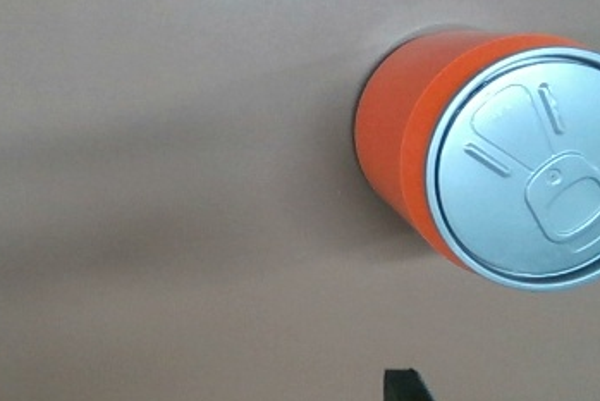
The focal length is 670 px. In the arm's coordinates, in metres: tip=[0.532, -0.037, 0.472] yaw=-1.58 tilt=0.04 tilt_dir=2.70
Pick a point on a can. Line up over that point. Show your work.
Can: at (521, 148)
Going straight down, the gripper lands at: (225, 124)
Gap right in the image: about 0.198 m
Gap up in the image: about 0.008 m, after correcting for the viewing angle (in raw pixels, the point is below the landing spot)
Image right, in the arm's axes = (cos(yaw), sin(yaw)) = (cos(-1.58), sin(-1.58)) = (-0.009, -1.000)
Image up, in the arm's axes = (-sin(yaw), cos(yaw)) = (1.000, -0.009)
Move = gap right * image right + gap up * image up = 0.198 * (-0.009, -1.000) + 0.008 * (1.000, -0.009) = (0.006, -0.198) m
Target = tip + move = (0.532, -0.037) + (0.006, -0.198) = (0.538, -0.235) m
Distance to move = sqrt(0.006^2 + (-0.198)^2) = 0.198 m
Lined up before the move (within 0.02 m)? 0.198 >= 0.02, so no
